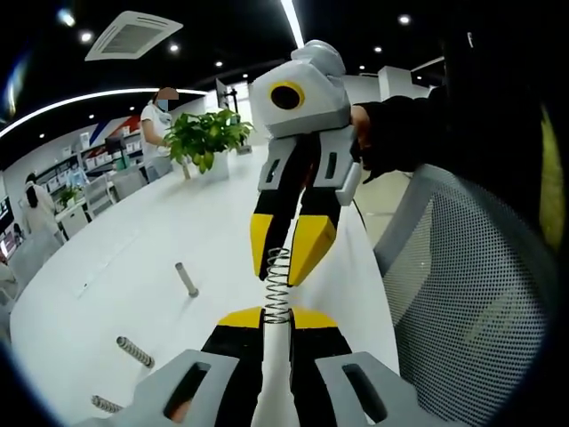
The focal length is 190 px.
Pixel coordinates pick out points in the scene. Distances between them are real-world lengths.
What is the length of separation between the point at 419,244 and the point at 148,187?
1.301 meters

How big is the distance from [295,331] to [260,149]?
63.82 inches

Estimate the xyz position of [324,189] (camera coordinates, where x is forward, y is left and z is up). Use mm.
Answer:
(126, -31, 22)

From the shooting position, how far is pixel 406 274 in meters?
0.218

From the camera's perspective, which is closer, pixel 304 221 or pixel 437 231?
pixel 304 221

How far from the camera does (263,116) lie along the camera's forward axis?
0.481ft

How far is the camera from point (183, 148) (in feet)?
2.071

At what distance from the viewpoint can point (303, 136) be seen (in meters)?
0.157

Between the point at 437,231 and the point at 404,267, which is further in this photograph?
the point at 404,267

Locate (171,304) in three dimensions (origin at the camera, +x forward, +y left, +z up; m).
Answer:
(0.223, 0.160, -0.122)

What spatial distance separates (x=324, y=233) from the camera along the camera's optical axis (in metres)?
0.116

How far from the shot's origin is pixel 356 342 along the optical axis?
159mm

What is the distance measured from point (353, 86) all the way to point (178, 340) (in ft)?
18.089

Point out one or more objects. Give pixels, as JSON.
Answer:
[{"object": "small coiled steel spring", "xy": [277, 283]}]

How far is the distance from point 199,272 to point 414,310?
0.323m

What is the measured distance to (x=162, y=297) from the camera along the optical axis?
233mm

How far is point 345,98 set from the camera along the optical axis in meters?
0.127

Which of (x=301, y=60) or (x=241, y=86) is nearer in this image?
(x=301, y=60)
